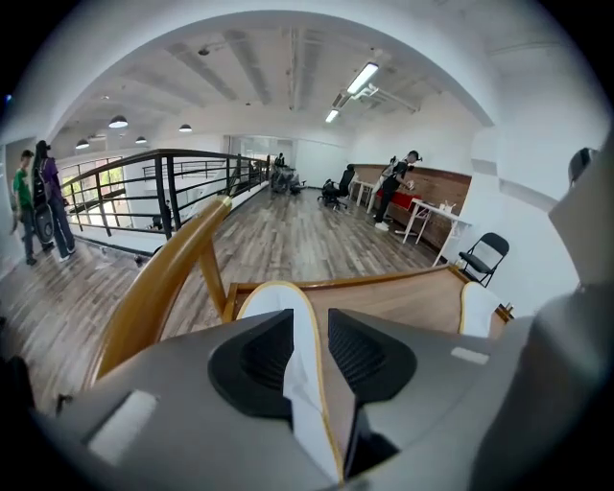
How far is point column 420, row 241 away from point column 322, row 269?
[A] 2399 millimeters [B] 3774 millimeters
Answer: A
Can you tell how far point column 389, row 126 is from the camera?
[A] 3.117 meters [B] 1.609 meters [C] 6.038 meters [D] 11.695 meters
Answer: A
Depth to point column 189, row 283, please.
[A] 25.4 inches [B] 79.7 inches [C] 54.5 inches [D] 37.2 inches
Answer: D
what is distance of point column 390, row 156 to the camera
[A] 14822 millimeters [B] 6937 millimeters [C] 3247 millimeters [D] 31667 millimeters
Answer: C
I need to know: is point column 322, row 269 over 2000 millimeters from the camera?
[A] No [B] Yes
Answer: A
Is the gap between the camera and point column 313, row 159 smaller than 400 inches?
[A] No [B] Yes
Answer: B
